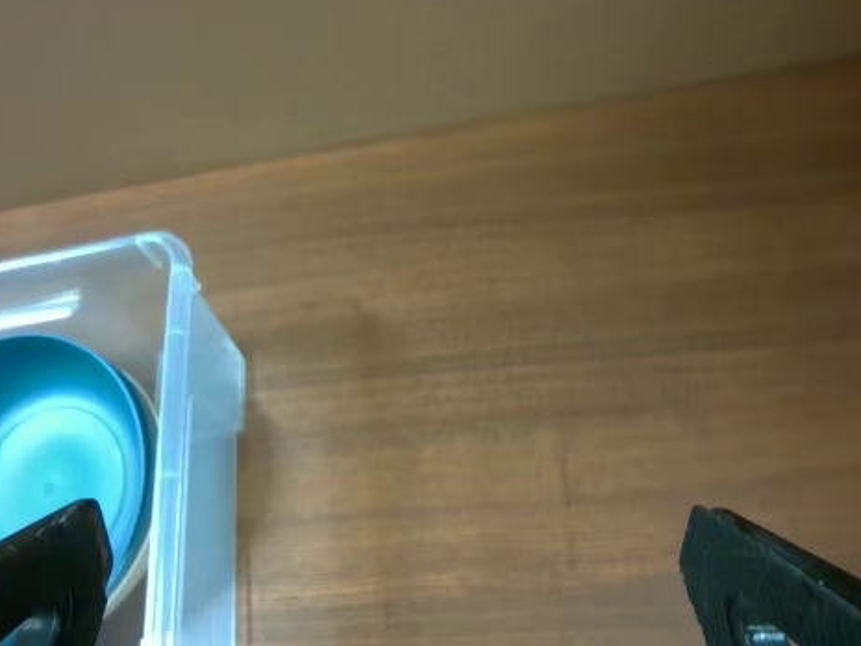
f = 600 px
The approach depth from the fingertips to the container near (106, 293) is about 28 cm.
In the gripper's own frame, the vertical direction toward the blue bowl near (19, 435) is down.
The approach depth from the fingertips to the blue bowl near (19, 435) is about 28 cm.
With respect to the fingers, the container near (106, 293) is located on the left.
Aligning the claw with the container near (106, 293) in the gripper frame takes 20 cm left and 8 cm down.
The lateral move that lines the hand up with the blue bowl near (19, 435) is 28 cm left.
